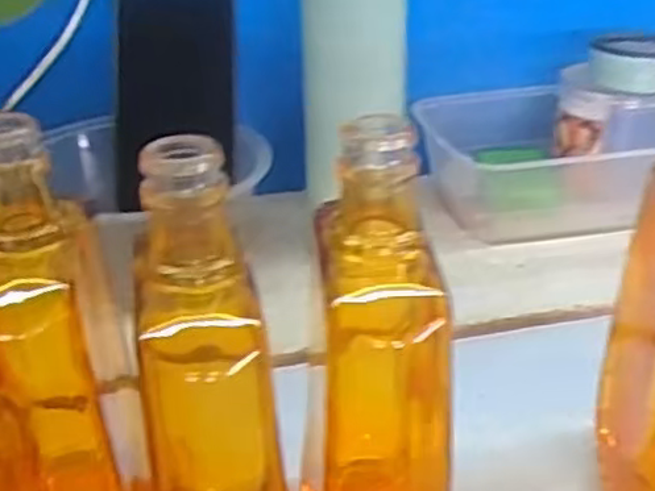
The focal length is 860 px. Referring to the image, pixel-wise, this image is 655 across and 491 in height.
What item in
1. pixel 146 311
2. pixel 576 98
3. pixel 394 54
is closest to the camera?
pixel 146 311

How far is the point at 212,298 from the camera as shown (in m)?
0.287

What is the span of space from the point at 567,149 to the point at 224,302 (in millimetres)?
430

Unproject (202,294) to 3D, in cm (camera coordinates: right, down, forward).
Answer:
(-4.2, 1.6, 28.6)

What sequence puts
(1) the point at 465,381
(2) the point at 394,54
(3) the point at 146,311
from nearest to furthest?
(3) the point at 146,311
(1) the point at 465,381
(2) the point at 394,54

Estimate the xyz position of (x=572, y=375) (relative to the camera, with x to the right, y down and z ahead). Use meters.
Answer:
(0.137, 0.073, 0.480)

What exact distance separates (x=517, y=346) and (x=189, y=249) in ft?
0.831

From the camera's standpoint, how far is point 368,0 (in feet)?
1.677

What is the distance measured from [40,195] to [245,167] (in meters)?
0.264

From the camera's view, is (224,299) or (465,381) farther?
(465,381)

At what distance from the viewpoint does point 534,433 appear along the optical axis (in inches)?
18.57

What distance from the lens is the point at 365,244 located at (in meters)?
0.297

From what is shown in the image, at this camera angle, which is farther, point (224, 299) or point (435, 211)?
point (435, 211)

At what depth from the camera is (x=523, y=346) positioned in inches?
18.96

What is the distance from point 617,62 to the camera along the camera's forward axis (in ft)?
2.011

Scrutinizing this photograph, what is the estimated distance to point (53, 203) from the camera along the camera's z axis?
31.3 cm

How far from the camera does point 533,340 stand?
0.483 metres

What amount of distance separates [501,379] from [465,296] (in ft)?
0.316

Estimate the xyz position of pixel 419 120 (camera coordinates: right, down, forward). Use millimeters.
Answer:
(69, -93, 656)

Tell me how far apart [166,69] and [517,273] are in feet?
0.868

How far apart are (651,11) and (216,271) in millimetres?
550

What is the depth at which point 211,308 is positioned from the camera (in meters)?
0.287

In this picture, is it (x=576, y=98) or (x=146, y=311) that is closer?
(x=146, y=311)
